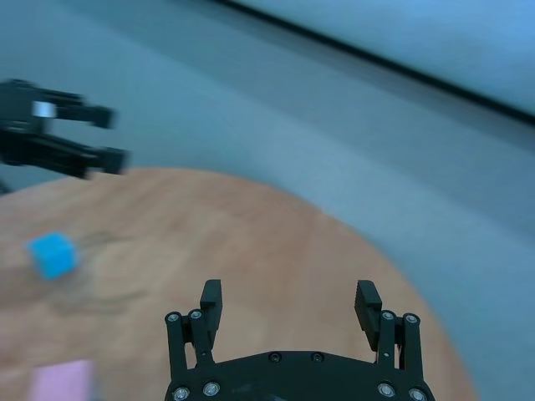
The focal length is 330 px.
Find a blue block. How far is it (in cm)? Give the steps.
Pixel: (53, 251)
Endpoints: (46, 235), (63, 274)
Size in pixels = sqrt((63 - 46)^2 + (274 - 235)^2) = 43 px
Actual size: about 4.3 cm
Depth = focal length * actual size / size in pixels = 330 * 4.3 / 43 = 33.0 cm
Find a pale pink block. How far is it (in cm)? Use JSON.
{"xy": [63, 382], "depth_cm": 21.0}
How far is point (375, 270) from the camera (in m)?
0.463
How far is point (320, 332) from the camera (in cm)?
35.9
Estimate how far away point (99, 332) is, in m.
0.300
